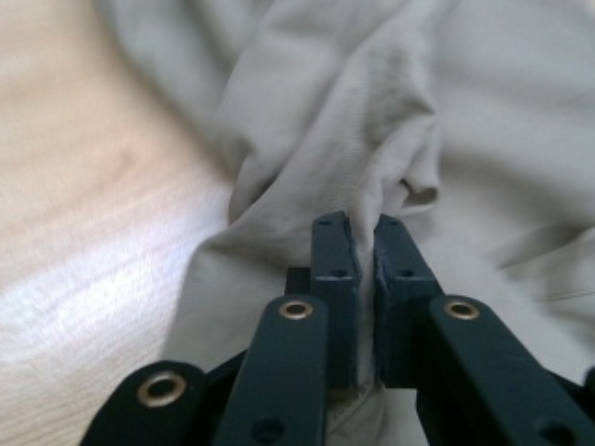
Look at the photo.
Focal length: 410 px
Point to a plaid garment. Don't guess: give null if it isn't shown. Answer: null
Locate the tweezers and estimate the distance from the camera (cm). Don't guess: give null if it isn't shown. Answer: null
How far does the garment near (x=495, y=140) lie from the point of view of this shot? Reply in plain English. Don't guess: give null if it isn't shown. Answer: 17.2 centimeters, roughly.
